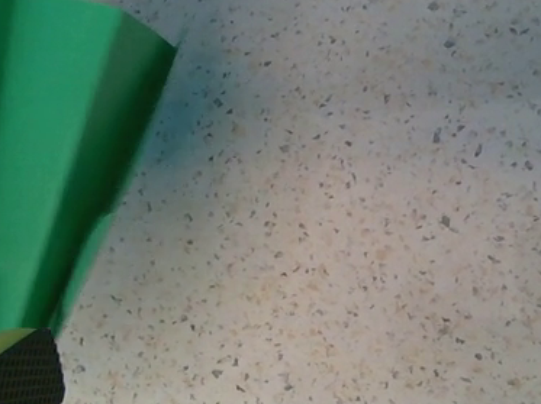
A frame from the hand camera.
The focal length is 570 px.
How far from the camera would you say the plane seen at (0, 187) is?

That's 7.4 in.

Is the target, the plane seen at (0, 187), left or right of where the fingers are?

That's left.

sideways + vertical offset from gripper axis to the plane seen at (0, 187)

Shift 4.3 in to the left and 0.9 in down.

